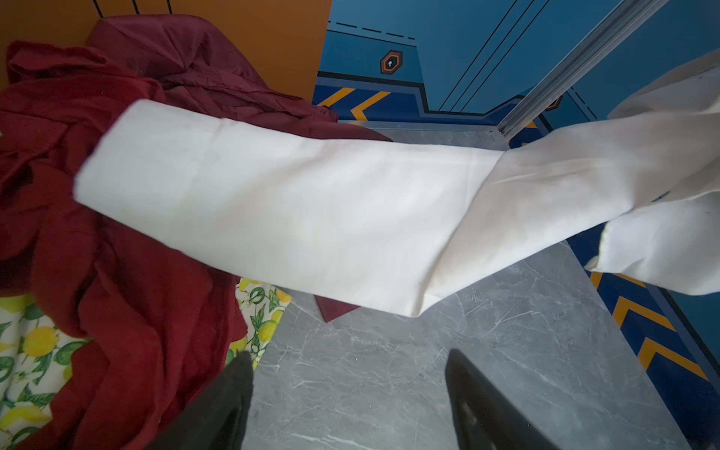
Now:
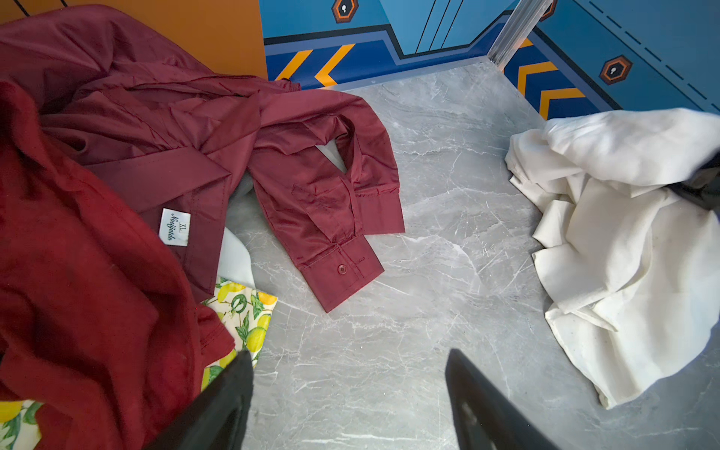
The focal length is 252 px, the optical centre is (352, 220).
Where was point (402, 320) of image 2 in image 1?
[395, 343]
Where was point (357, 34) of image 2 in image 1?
[395, 85]
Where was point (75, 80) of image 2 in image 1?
[163, 72]
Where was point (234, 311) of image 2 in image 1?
[251, 301]
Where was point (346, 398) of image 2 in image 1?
[336, 403]
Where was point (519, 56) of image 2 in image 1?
[523, 134]
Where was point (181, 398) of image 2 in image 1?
[202, 367]
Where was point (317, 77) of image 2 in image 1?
[353, 111]
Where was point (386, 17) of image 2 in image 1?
[421, 77]
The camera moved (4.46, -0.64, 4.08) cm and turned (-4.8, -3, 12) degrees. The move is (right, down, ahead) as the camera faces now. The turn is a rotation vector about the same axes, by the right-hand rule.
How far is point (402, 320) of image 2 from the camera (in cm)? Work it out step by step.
Same point in image 1: (395, 343)
Lens distortion: small, but non-square pixels can throw off triangulation
Depth: about 32.6 cm
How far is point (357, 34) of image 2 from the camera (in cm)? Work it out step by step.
Same point in image 1: (395, 85)
Lens distortion: small, but non-square pixels can throw off triangulation
Depth: about 44.6 cm
